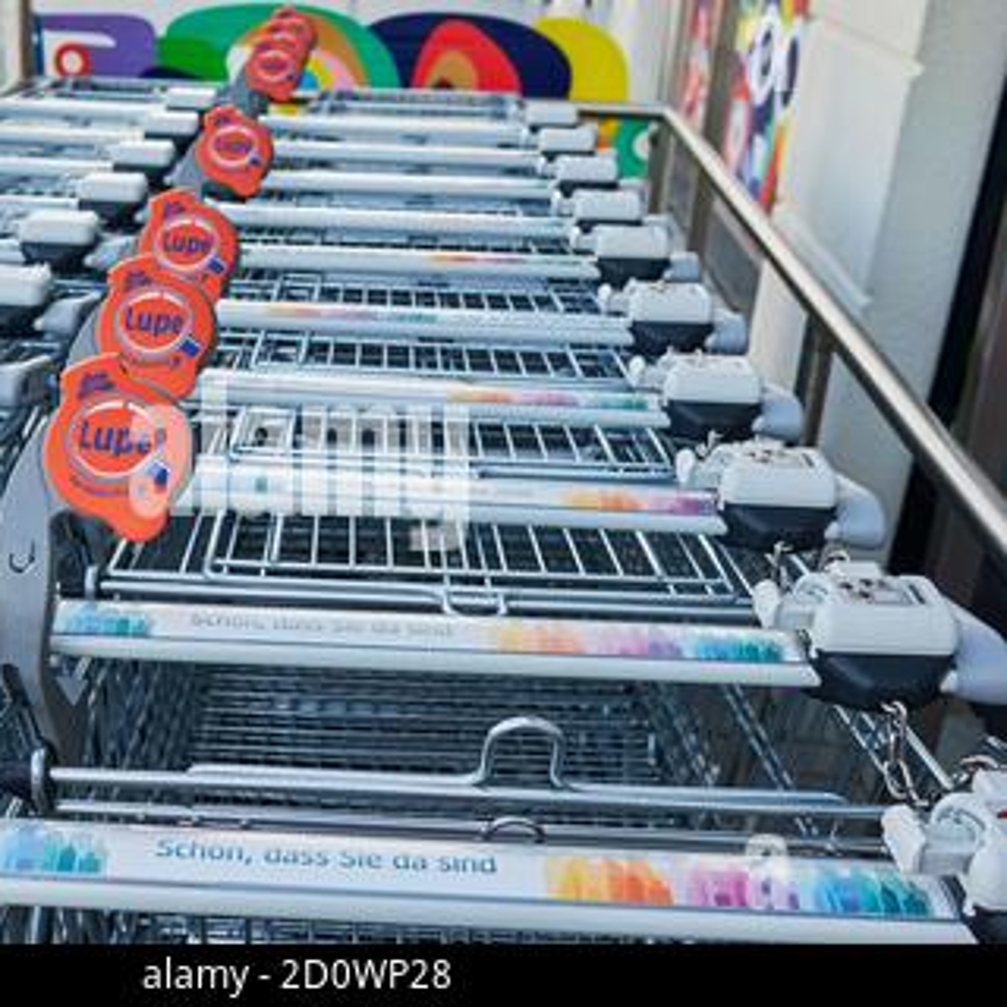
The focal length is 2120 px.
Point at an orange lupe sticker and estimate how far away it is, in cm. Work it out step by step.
Pixel: (118, 448)
Endpoints: (86, 360), (149, 539)
Span in the image = sqrt((149 - 86)**2 + (539 - 360)**2) = 190 px
True span ~ 11.1 cm
Depth = focal length * true span / span in the image = 2120 * 11.1 / 190 = 123.9 cm
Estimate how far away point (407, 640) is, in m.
1.23
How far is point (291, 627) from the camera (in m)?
1.24
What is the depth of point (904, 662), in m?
1.19
